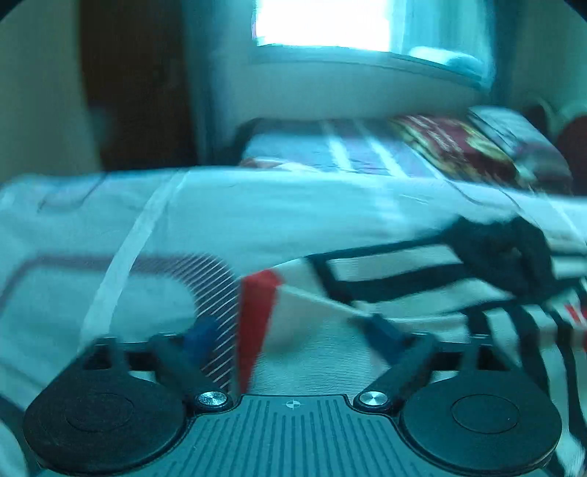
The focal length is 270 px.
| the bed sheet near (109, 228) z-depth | 21.0 cm. |
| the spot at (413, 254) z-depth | 18.5 cm. |
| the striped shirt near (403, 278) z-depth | 16.9 cm. |
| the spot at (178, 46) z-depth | 112.8 cm. |
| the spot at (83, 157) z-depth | 139.6 cm. |
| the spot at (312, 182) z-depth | 23.6 cm. |
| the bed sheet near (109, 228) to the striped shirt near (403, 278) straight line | 25.0 cm. |
